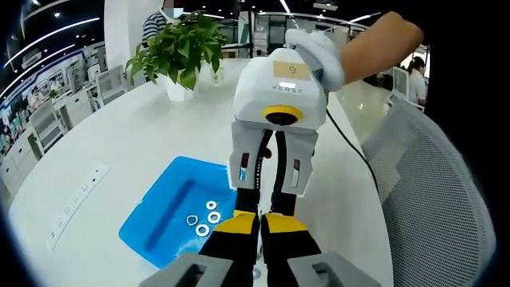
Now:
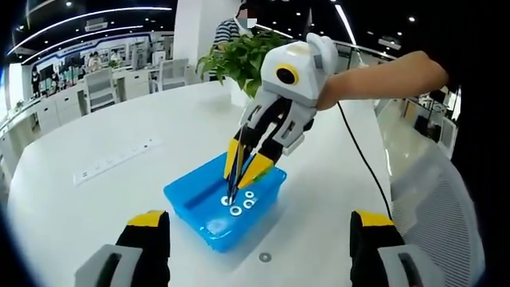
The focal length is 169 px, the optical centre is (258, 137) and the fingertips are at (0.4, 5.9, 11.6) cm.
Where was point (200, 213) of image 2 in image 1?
[165, 247]
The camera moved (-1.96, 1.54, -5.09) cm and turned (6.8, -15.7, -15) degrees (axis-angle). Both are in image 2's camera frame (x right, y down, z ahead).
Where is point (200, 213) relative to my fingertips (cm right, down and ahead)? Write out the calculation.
Same point in image 1: (165, 247)
Lens distortion: too large to triangulate
Estimated depth ≈ 24.1 cm
Right of the camera ≈ -9.4 cm
Down from the camera ≈ 12.2 cm
Offset = (right, down, depth) - fingertips = (-9.4, 12.2, 24.1) - (0.4, 5.9, 11.6) = (-9.8, 6.3, 12.5) cm
Would closing now pinch that exact spot? no
